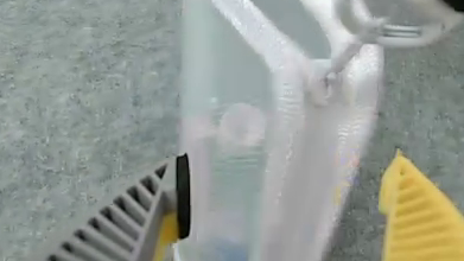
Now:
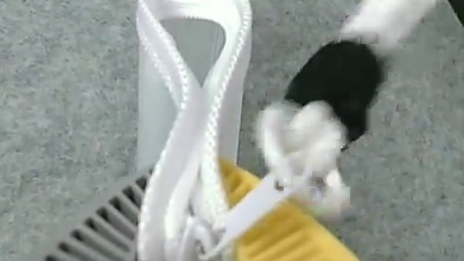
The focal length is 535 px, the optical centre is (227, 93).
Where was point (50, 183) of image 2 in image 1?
[30, 195]
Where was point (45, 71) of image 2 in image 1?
[16, 81]
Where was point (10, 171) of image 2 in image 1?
out of view
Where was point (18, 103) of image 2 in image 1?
out of view
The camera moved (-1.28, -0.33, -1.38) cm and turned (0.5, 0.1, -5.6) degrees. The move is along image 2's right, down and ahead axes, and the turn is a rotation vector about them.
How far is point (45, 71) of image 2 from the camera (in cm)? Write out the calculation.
Match in image 1: (16, 81)
Lens distortion: small
Without the rotation = (16, 81) rotated by (-0.5, -0.1, 5.6) degrees = (17, 65)
Shift in x = 17 - 45 = -28 px
Pixels from centre = 17 - 227 = -210 px
Depth = (focal length × move right - pixels from centre × move ahead) / shift = (535 × (-1.28) - (-210) × (-1.38)) / (-28) = (-684.8 - 289.8) / (-28) = -974.6 / (-28) = 34.8 cm
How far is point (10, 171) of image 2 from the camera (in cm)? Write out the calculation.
Match in image 1: out of view, so can't triangulate
Depth by eye ≈ 32.4 cm
